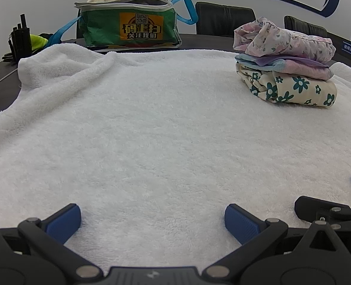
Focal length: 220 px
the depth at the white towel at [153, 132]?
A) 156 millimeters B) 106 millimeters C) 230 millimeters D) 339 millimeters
C
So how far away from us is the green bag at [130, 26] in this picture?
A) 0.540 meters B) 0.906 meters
A
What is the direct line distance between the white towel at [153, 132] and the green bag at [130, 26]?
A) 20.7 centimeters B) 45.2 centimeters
B
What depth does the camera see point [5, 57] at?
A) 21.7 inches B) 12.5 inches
A
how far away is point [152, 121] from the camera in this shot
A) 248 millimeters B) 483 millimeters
A
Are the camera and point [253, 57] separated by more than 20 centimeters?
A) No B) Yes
B
